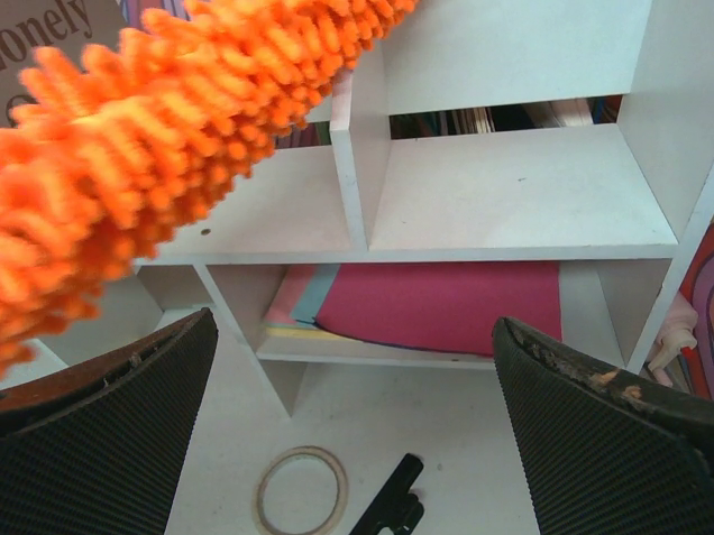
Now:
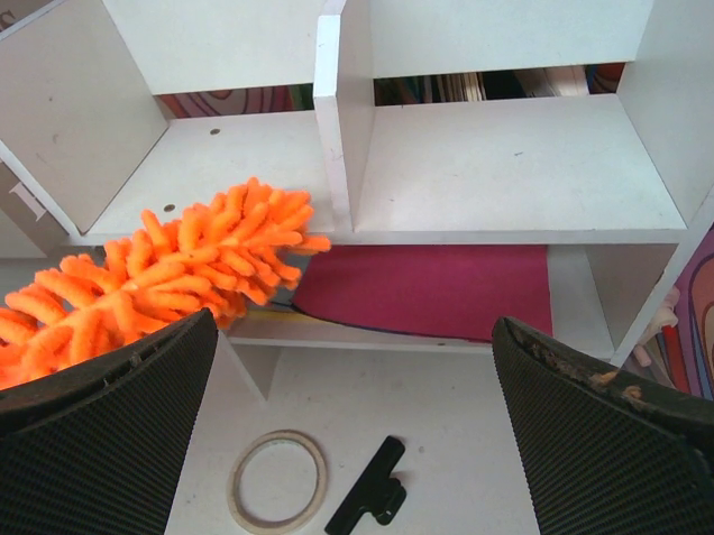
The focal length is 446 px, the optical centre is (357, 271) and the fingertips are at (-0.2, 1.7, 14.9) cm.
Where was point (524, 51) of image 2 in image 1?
[526, 87]
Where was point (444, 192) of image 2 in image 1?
[452, 214]
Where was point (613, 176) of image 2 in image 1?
[610, 197]
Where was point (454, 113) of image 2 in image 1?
[463, 144]
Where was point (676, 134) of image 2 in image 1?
[666, 157]
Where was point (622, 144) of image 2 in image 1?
[620, 168]
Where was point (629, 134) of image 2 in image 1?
[626, 158]
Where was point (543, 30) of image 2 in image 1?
[542, 69]
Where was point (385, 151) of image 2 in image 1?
[399, 179]
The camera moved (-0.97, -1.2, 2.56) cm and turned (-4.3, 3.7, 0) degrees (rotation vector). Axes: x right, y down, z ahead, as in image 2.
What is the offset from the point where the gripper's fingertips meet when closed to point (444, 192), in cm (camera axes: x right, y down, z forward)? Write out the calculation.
Match in image 1: (452, 214)
Lens distortion: small
Corrected for the turn = (452, 214) rotated by (4.3, -3.7, 0) degrees = (423, 180)
Shift in x = 423 - 444 = -21 px
Pixels from centre = 423 - 357 = 66 px
Depth = (focal length × move right - pixels from centre × move ahead) / shift = (446 × (-0.97) - 66 × 2.56) / (-21) = (-432.62 - 168.96) / (-21) = -601.58 / (-21) = 28.6 cm
Right of the camera = (x - centre x) × depth / focal length = (444 - 357) × 28.6 / 446 = 5.6 cm
Down from the camera = (y - centre y) × depth / focal length = (192 - 271) × 28.6 / 446 = -5.1 cm
Offset = (right, down, depth) - fingertips = (5.6, -5.1, 28.6) - (-0.2, 1.7, 14.9) = (5.8, -6.8, 13.7) cm
Would closing now pinch that exact spot? no
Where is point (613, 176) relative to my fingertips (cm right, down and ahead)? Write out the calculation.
Match in image 1: (610, 197)
Lens distortion: small
Corrected for the turn = (610, 197) rotated by (4.3, -3.7, 0) degrees = (577, 165)
Shift in x = 577 - 613 = -36 px
Pixels from centre = 577 - 357 = 220 px
Depth = (focal length × move right - pixels from centre × move ahead) / shift = (446 × (-0.97) - 220 × 2.56) / (-36) = (-432.62 - 563.2) / (-36) = -995.82 / (-36) = 27.7 cm
Right of the camera = (x - centre x) × depth / focal length = (613 - 357) × 27.7 / 446 = 15.9 cm
Down from the camera = (y - centre y) × depth / focal length = (176 - 271) × 27.7 / 446 = -5.9 cm
Offset = (right, down, depth) - fingertips = (15.9, -5.9, 27.7) - (-0.2, 1.7, 14.9) = (16.1, -7.6, 12.8) cm
Would closing now pinch that exact spot? no
